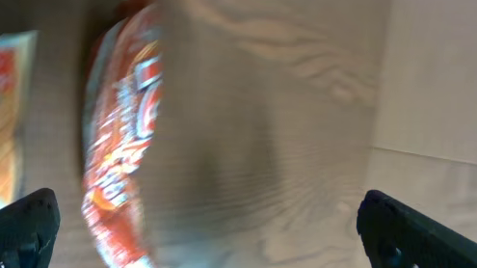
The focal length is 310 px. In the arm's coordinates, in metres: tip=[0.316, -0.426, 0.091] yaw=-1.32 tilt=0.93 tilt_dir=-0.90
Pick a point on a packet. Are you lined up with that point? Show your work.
Packet: at (122, 125)
Going straight down, the gripper lands at: (56, 149)
Error right in the picture: about 0.019 m
Error up in the picture: about 0.013 m
Picture right, in the arm's axes = (cos(yaw), sin(yaw)) = (cos(-1.32), sin(-1.32)) = (0.248, -0.969)
Picture up, in the arm's axes = (-sin(yaw), cos(yaw)) = (0.969, 0.248)
Move = error right * picture right + error up * picture up = 0.019 * (0.248, -0.969) + 0.013 * (0.969, 0.248) = (0.017, -0.015) m
Goal = tip + move = (0.316, -0.426) + (0.017, -0.015) = (0.333, -0.441) m
Length of the move = sqrt(0.017^2 + (-0.015)^2) = 0.023 m
Lined up (within 0.02 m)? 0.023 >= 0.02, so no
